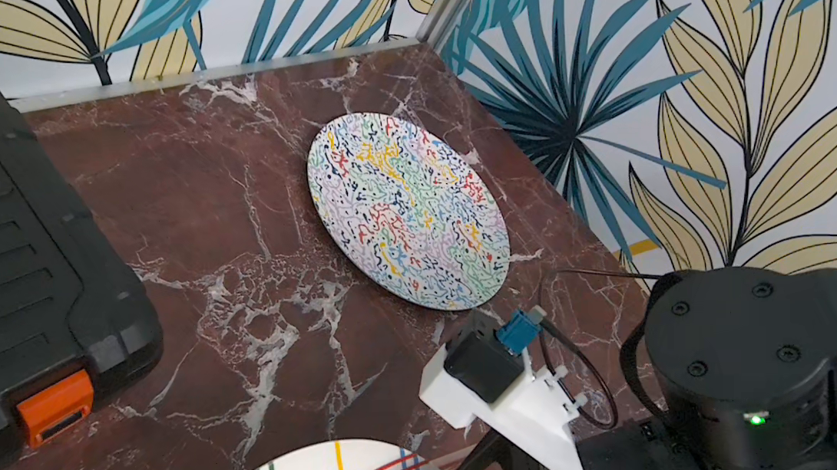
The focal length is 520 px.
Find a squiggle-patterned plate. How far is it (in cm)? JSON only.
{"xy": [406, 206], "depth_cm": 57.4}
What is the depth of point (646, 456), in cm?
25.0
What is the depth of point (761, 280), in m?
0.20
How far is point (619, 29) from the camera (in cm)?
66.6
